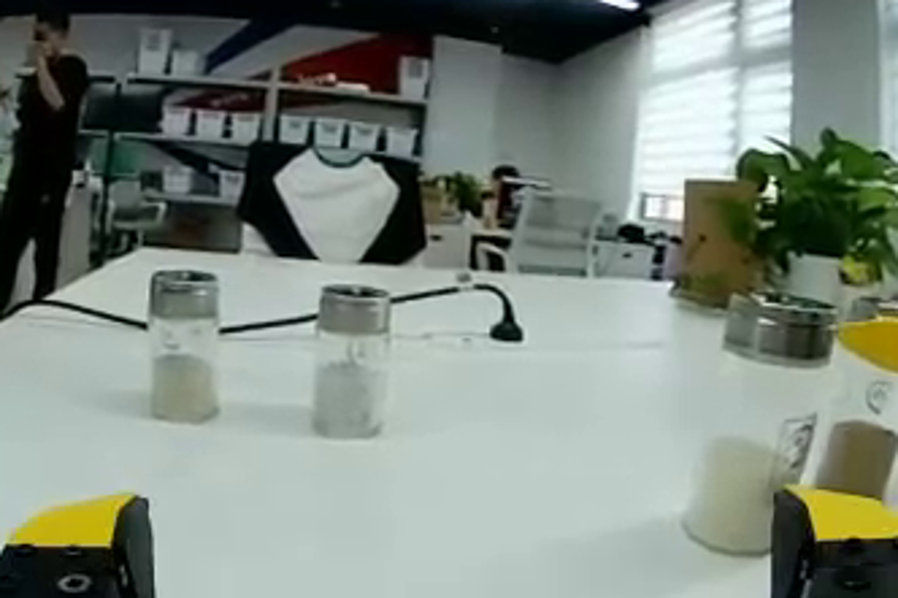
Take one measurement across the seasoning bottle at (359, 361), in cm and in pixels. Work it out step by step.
Real size ≈ 4.2 cm
Edges: (318, 360), (388, 363)
Size in the image = sqrt((388 - 318)^2 + (363 - 360)^2) = 70 px
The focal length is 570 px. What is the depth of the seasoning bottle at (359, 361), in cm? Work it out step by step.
Distance from the camera = focal length * real size / size in the image = 570 * 4.2 / 70 = 34.2 cm
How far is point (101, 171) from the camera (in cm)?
322.1
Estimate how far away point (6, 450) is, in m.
0.211
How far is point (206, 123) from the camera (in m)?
4.491
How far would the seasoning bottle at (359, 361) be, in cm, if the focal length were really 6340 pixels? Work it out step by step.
Distance from the camera = focal length * real size / size in the image = 6340 * 4.2 / 70 = 380.4 cm
